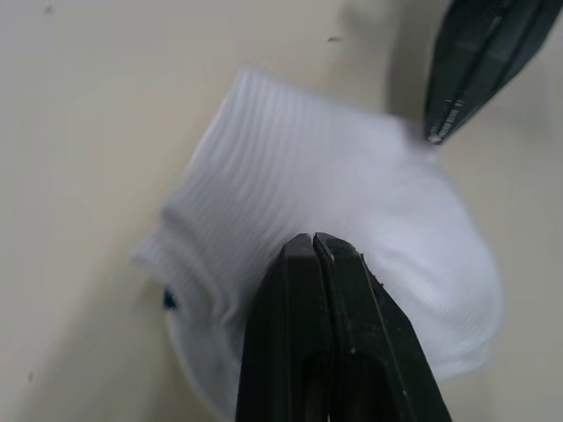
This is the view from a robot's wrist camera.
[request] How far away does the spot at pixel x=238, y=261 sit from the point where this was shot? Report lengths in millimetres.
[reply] 82 millimetres.
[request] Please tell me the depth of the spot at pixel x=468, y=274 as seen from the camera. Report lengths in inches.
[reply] Somewhere near 4.1 inches.
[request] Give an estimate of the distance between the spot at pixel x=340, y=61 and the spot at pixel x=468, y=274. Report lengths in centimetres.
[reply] Around 11.2 centimetres, point to point.
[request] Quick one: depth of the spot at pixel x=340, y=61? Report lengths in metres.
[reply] 0.164 metres from the camera.
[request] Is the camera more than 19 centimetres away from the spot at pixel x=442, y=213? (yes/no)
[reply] no
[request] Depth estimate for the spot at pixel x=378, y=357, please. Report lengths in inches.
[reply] It's roughly 2.2 inches from the lens.
